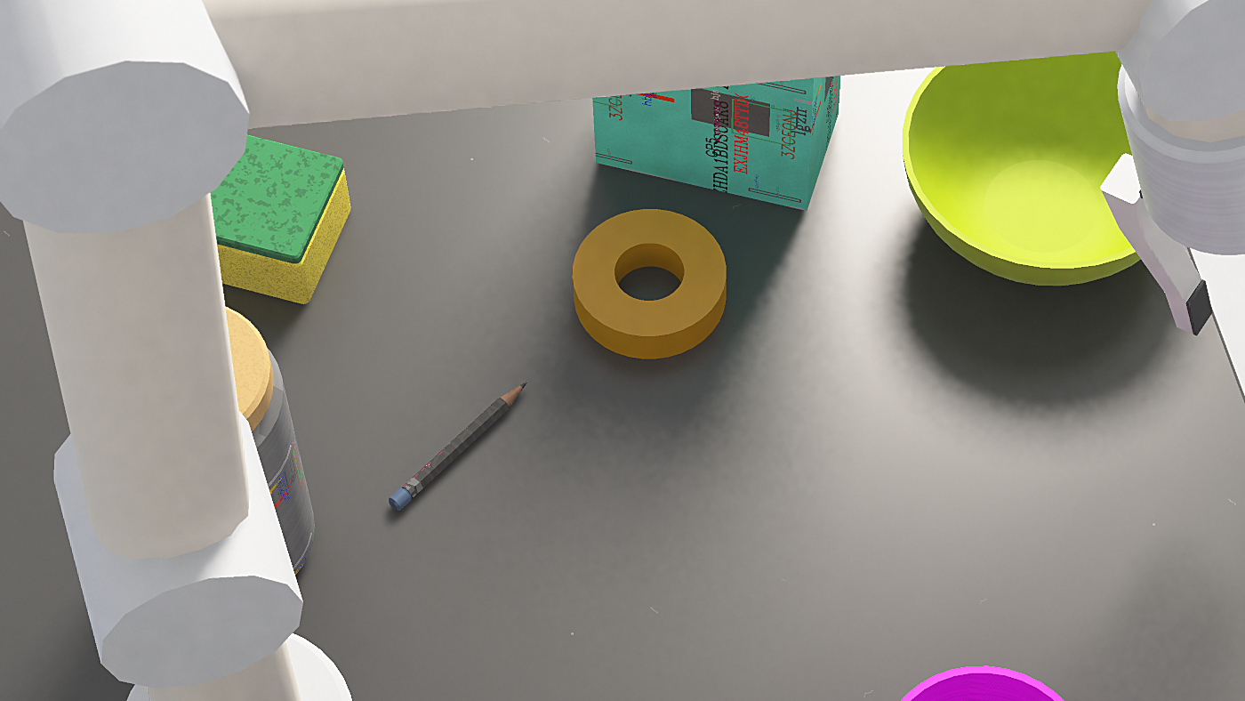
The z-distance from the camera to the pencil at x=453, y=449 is 129 centimeters.
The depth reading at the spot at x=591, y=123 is 140 centimeters.
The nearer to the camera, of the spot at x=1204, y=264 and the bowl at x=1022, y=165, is the bowl at x=1022, y=165.
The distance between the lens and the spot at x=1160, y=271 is 120 centimeters.
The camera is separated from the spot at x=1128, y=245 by 134 centimeters.
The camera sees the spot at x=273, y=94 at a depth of 83 centimeters.
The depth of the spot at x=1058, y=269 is 128 centimeters.
